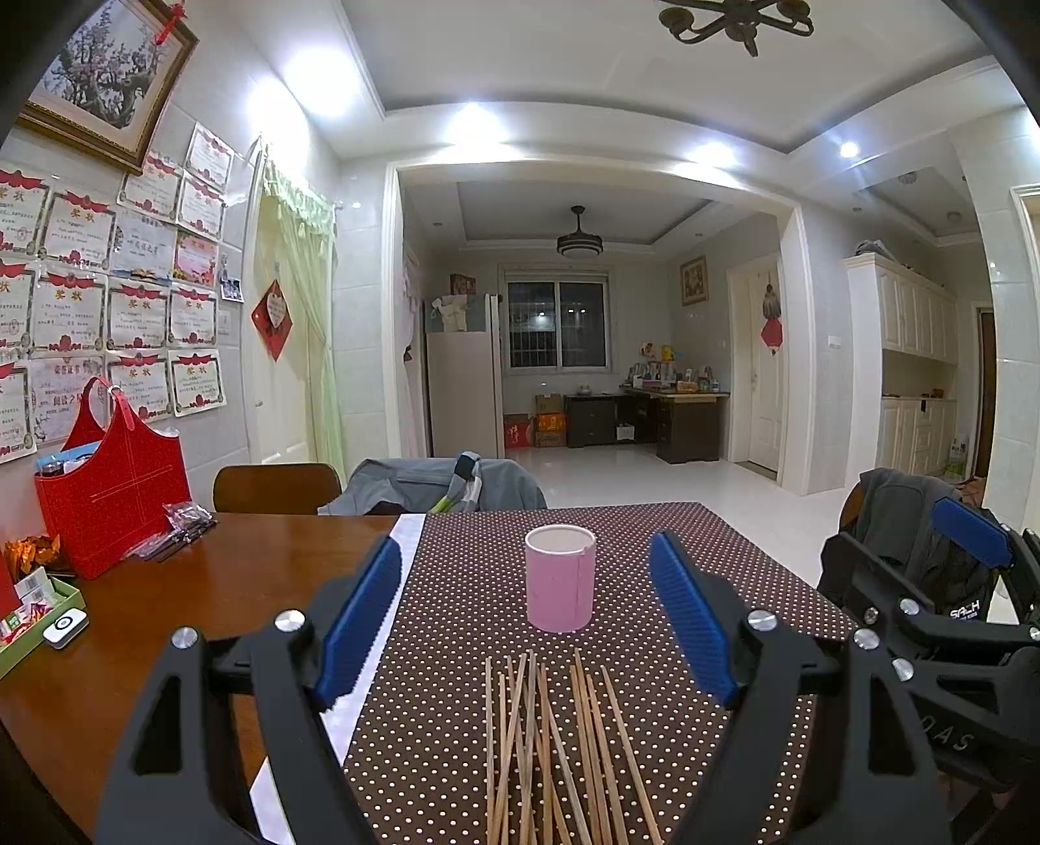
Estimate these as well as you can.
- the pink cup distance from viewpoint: 16.2 inches.
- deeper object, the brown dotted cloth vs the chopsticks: The brown dotted cloth.
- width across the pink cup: 3.0 inches.
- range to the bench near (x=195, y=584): 17.8 inches.
